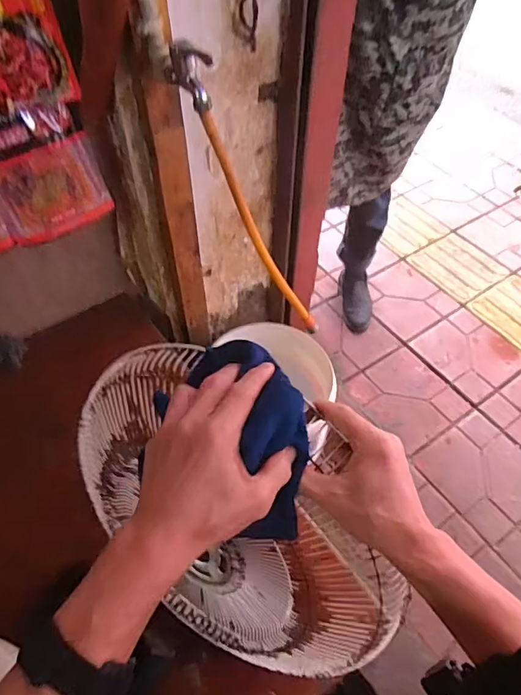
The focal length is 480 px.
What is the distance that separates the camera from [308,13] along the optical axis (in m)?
0.711

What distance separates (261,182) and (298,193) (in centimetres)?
7.7

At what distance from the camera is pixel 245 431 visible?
0.379m

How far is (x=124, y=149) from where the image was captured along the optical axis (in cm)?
76.3

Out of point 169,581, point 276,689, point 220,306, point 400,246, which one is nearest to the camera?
point 169,581

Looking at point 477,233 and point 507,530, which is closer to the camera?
point 507,530

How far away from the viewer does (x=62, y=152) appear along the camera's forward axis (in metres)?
0.715

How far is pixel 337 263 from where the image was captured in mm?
1781

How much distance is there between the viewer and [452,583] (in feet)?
1.162

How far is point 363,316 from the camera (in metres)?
1.617

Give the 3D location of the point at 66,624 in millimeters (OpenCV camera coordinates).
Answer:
(-122, 175, 304)

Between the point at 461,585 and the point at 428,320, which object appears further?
the point at 428,320

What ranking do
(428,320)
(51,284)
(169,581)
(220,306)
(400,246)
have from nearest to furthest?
(169,581) → (51,284) → (220,306) → (428,320) → (400,246)

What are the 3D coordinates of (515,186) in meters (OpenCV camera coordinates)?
(1.071, -0.676, 2.020)

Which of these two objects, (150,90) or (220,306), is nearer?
(150,90)

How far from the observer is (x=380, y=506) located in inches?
14.84

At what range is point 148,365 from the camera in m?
0.500

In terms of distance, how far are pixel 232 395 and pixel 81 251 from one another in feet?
2.143

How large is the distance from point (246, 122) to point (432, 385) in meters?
0.990

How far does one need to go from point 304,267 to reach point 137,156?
0.529m

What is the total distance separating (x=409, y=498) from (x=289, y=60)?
703 millimetres

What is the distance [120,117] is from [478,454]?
122.6 cm

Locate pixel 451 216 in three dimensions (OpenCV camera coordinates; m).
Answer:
(0.774, -0.529, 1.949)
